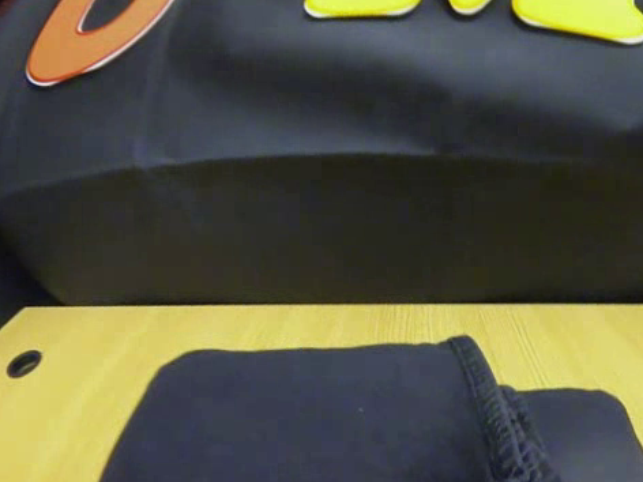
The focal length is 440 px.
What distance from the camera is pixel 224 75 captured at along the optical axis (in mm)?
410

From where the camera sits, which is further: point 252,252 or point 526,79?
point 252,252

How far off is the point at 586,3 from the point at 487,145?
203 millimetres

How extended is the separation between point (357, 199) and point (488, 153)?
133mm

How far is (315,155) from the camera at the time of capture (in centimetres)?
41.8

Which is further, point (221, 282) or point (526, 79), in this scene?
point (221, 282)

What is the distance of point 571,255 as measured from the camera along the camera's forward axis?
405mm

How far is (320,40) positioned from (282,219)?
200 mm

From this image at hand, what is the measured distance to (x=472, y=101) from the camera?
1.235ft

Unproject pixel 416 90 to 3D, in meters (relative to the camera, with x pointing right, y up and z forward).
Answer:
(0.072, 0.159, 0.383)

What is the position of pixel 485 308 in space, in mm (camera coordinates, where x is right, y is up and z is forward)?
(173, -80, 431)

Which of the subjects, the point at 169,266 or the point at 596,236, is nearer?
the point at 596,236

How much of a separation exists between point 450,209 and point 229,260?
237 millimetres

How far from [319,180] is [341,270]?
0.106 meters

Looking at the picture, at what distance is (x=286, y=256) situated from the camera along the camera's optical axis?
45.6cm

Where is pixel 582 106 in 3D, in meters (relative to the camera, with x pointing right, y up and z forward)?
(0.230, 0.162, 0.356)

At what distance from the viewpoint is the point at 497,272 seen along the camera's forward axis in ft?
1.395

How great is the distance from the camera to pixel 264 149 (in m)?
0.424

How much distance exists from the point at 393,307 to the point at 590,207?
0.788 feet

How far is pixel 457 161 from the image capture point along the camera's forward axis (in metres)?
0.396

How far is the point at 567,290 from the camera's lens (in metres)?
0.417
